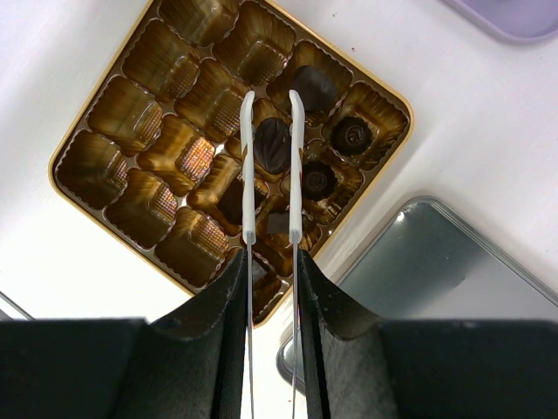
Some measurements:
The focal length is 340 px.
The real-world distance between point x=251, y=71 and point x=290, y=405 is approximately 266 millimetres.
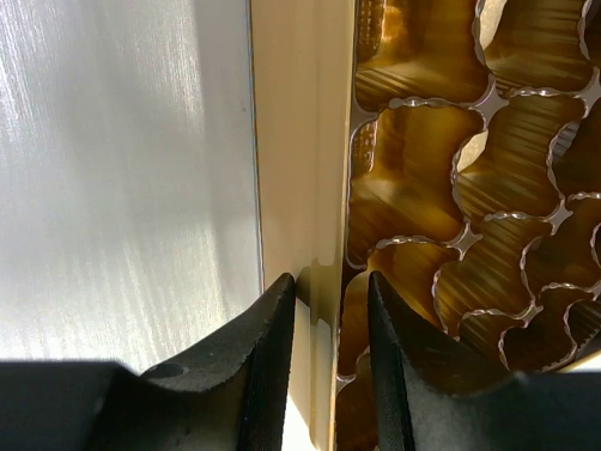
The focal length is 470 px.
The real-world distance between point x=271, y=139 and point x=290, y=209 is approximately 22 millimetres.
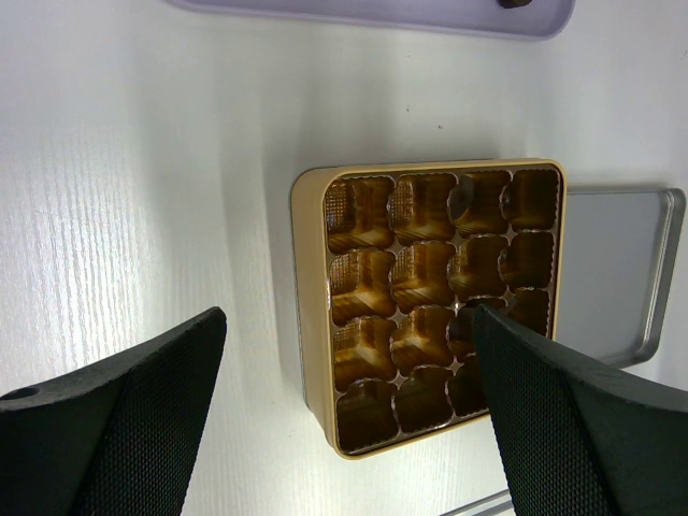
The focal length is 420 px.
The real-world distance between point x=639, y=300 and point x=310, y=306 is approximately 378 millimetres.
